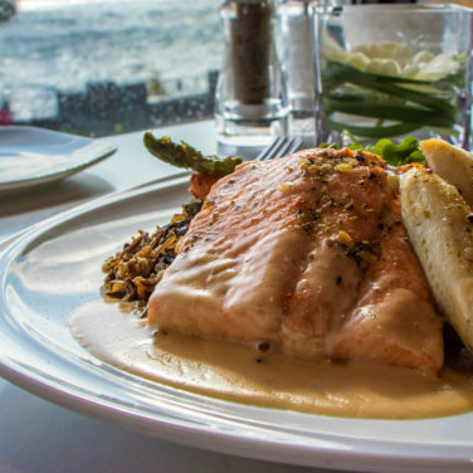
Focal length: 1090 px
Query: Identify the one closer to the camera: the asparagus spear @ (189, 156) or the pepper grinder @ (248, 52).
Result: the asparagus spear
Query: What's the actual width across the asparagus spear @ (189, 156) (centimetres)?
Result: 1.0 centimetres
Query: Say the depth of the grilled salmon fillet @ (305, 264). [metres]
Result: 0.389 metres
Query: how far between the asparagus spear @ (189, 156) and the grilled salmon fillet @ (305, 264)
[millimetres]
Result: 141 millimetres
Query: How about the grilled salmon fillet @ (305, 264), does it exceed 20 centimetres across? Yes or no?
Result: no
